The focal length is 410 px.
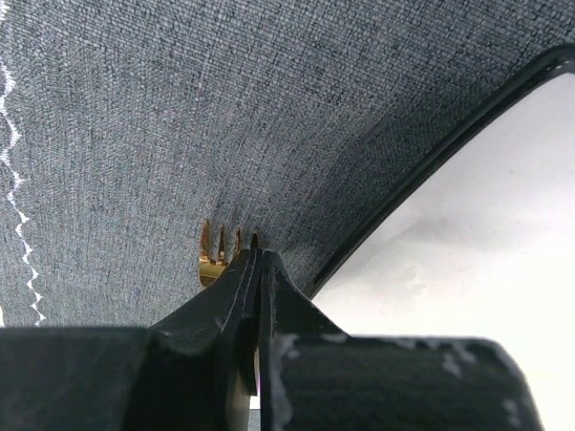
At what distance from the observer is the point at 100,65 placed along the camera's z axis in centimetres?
10.4

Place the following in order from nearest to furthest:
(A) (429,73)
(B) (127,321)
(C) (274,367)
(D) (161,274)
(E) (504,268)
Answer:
(C) (274,367) → (A) (429,73) → (E) (504,268) → (D) (161,274) → (B) (127,321)

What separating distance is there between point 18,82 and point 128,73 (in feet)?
0.113

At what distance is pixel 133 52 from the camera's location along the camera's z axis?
0.101 meters

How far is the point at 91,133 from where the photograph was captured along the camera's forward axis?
0.405 ft

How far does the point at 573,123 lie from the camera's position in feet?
0.298

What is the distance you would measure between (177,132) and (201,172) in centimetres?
1.5

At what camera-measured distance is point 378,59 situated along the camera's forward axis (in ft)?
0.314

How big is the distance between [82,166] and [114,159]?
13 millimetres

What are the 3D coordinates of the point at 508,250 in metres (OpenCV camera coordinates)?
(0.072, 0.011, 0.135)

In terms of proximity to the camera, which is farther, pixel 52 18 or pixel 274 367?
pixel 52 18

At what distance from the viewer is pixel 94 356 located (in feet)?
0.106

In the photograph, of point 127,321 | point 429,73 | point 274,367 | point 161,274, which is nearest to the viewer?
point 274,367

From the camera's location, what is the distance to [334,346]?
33mm

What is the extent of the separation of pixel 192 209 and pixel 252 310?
2.32 inches

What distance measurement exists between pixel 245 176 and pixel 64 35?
0.201 feet

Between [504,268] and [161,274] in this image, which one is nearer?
[504,268]

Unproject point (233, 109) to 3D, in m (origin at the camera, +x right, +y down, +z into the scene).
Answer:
(-0.015, -0.029, 0.110)

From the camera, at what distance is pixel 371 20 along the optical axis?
0.295ft

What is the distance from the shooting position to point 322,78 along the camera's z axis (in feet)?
0.329

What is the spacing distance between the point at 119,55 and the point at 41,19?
0.065 feet

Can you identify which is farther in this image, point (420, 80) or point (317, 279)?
point (317, 279)

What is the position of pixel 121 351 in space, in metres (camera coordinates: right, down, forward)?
(-0.013, 0.011, 0.033)
